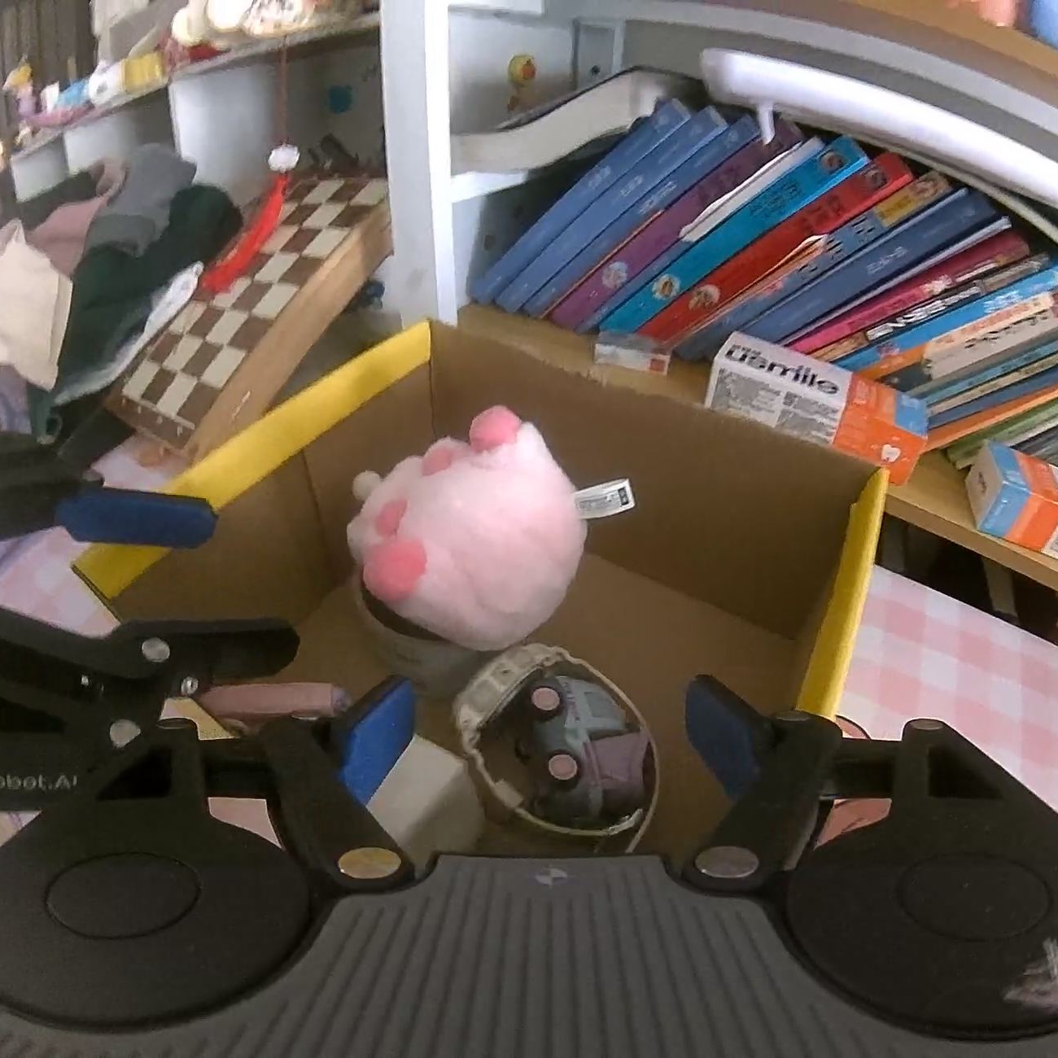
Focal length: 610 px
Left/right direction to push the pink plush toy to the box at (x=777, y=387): right.
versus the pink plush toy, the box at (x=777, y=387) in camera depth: farther
